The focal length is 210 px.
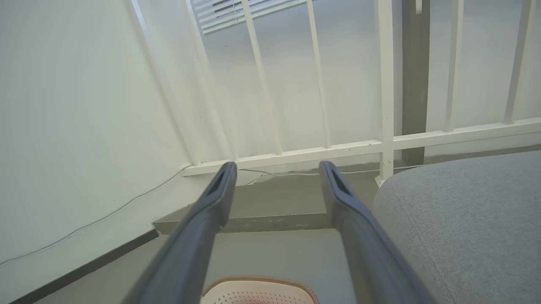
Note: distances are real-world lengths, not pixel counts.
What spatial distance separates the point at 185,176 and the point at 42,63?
62.4cm

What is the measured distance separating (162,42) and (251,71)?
0.38m

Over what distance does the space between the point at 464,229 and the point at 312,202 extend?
1.817ft

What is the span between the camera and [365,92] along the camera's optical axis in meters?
0.91

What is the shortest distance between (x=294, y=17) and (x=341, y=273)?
0.94 m

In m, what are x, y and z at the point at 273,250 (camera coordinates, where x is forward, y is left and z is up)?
(0.721, -0.010, -0.351)

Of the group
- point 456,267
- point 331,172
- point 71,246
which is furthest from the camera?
point 71,246

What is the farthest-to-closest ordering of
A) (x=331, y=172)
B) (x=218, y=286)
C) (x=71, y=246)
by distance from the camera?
(x=71, y=246)
(x=218, y=286)
(x=331, y=172)

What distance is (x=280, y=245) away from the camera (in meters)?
0.73

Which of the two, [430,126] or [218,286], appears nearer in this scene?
[218,286]

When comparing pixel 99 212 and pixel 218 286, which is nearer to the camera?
pixel 218 286

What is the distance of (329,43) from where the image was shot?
0.85 metres

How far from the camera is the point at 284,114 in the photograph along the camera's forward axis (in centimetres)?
101.7

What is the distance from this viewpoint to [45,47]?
2.026 feet

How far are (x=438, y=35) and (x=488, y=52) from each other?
0.17 metres

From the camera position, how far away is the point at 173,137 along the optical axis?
2.938ft

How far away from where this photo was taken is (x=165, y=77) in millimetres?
817

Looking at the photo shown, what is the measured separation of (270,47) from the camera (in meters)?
0.91

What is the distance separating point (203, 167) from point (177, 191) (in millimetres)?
181

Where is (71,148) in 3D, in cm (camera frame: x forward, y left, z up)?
(71.0, 71.2, 0.9)

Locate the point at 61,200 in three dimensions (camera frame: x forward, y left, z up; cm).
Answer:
(72.3, 76.9, -18.2)

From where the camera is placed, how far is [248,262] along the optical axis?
700 mm

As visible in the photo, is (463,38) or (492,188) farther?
(463,38)
